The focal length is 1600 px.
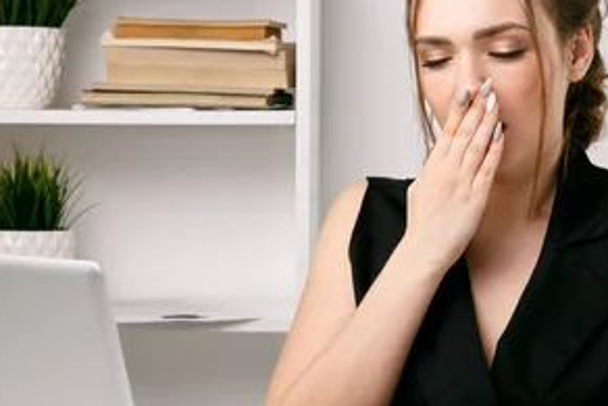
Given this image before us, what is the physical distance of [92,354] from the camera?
1218 millimetres

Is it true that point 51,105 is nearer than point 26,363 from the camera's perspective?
No

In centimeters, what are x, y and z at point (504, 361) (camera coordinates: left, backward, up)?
(-24, -190, -19)

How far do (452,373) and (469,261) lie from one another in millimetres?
173

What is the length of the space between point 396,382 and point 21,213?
4.06ft

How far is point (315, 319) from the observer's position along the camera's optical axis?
1.99m

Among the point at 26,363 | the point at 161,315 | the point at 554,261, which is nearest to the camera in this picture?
the point at 26,363

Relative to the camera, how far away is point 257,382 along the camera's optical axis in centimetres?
316

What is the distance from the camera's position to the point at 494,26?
1933 millimetres

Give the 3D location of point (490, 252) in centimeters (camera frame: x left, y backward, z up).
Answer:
(-24, -201, -6)

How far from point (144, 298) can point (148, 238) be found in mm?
119

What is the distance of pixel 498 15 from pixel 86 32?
134 cm

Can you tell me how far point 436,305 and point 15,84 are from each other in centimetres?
123

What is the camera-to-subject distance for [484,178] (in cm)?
193

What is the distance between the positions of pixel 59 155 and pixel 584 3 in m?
1.37

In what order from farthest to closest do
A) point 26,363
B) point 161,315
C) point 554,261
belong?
point 161,315, point 554,261, point 26,363

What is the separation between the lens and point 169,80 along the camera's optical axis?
287cm

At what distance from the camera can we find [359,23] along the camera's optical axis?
122 inches

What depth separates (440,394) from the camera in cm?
190

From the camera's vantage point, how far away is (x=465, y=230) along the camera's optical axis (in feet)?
6.21

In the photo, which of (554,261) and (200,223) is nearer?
(554,261)

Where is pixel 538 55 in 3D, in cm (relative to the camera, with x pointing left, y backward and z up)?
(-29, -195, 18)
